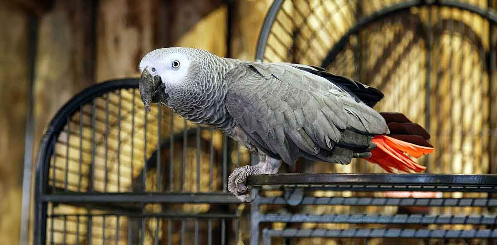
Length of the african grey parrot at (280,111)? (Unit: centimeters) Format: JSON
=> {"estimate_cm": 32.0}
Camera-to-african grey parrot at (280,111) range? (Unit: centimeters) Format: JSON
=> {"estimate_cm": 91.6}
